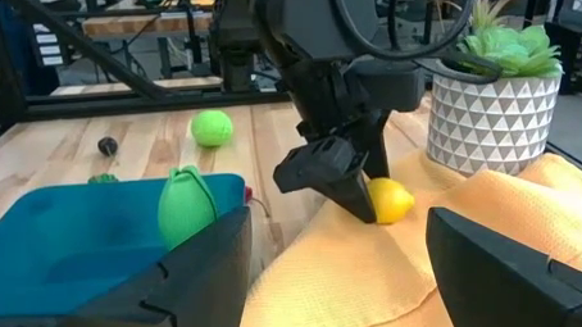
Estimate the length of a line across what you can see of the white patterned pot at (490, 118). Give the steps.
Real size ≈ 12.1 cm
Opposite edges: (431, 115), (548, 130)
Size in the image = sqrt((548 - 431)^2 + (130 - 115)^2) = 118 px
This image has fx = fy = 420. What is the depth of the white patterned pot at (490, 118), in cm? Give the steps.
Depth = focal length * real size / size in the image = 420 * 12.1 / 118 = 43.1 cm
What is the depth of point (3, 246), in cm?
29.7
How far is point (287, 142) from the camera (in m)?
0.579
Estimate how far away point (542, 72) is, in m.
0.411
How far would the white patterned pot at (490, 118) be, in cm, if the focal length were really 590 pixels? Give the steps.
Depth = focal length * real size / size in the image = 590 * 12.1 / 118 = 60.5 cm
